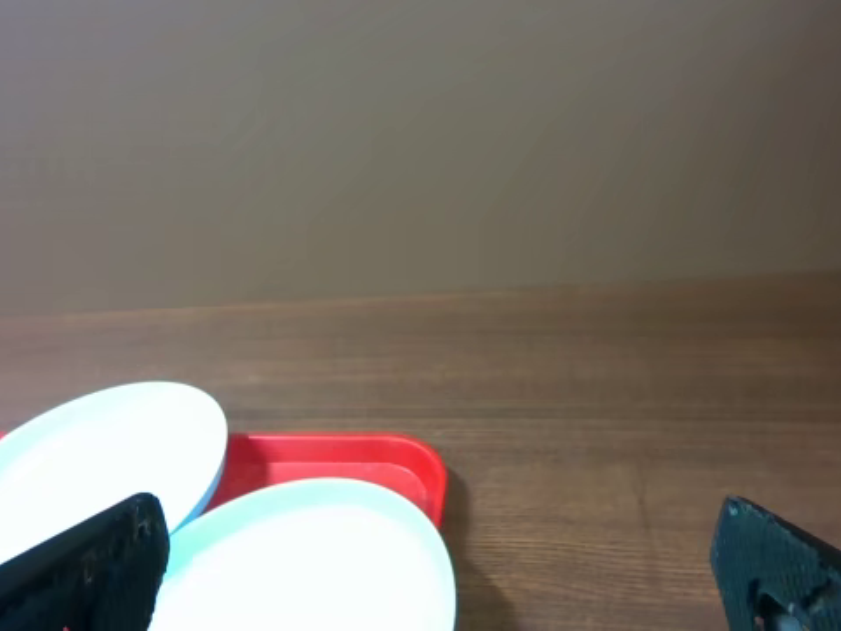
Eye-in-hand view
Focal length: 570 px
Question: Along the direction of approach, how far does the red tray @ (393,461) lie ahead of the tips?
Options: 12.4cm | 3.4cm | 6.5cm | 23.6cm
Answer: 23.6cm

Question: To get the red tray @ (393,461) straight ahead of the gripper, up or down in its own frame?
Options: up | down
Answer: down

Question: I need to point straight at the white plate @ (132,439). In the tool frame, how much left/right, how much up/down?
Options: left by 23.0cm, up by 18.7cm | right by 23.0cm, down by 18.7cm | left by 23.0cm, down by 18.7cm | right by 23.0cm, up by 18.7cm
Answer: left by 23.0cm, down by 18.7cm

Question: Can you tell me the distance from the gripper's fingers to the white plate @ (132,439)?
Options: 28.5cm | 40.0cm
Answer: 40.0cm

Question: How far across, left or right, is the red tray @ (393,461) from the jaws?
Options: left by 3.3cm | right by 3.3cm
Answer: left by 3.3cm

